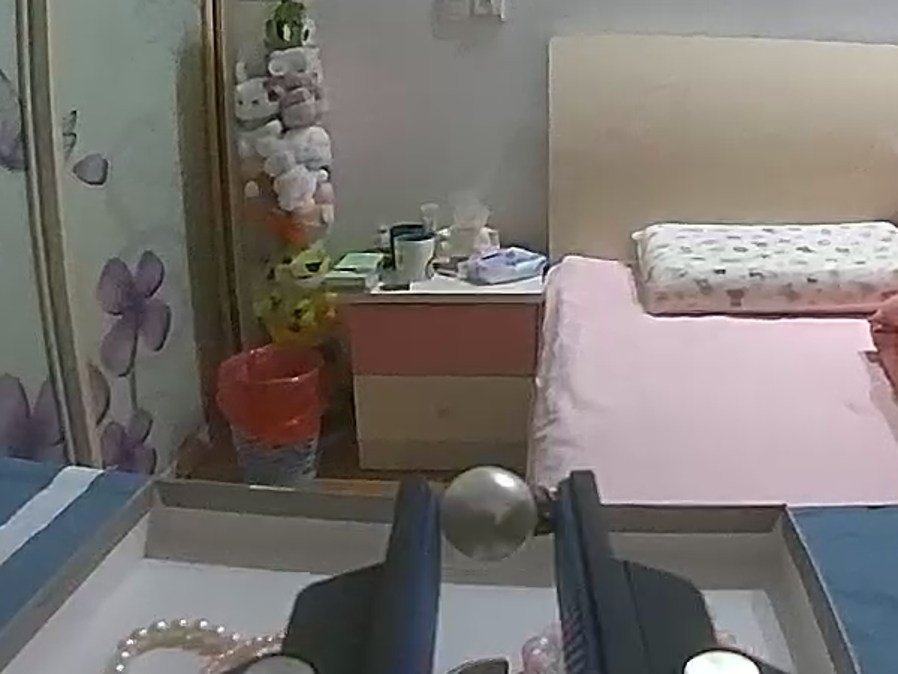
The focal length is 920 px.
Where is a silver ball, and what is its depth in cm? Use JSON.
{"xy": [491, 512], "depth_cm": 12.3}
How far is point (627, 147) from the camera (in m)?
2.241
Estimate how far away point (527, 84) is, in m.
2.301
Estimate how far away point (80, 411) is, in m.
1.650
